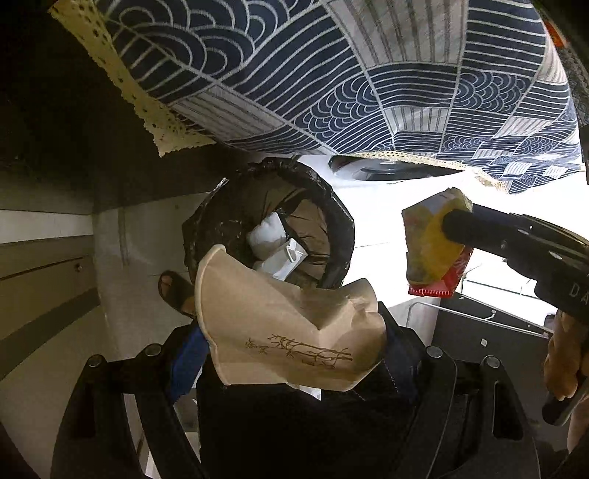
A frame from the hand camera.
**Need the closer of the wrapper at (430, 247) and the crushed tan paper cup at (279, 327) to the camera. Format: JSON**
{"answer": "crushed tan paper cup"}

**What's the depth to the blue wave-pattern cloth at (331, 74) (cm)? Format: JSON**
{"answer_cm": 11.9}

**Estimate the distance between the camera and pixel (130, 290). Use cm. Format: JSON**
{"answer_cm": 69.0}

**Distance from the blue wave-pattern cloth at (331, 74) to the crushed tan paper cup at (279, 327) (cm)? Format: JSON**
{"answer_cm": 15.3}

**From the wrapper at (430, 247), how far is the black-lined trash bin at (342, 228) (cm)? Format: JSON**
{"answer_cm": 23.6}

**Is the distance from the camera to pixel (389, 254) greater than the distance to the black-lined trash bin at (342, 228)? Format: JSON**
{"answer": true}

**Depth reading at pixel (453, 325) (cm)? Format: JSON**
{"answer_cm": 107.1}

**whats closer to the camera pixel (118, 234) or pixel (442, 325)
Format: JSON**
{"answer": "pixel (118, 234)"}

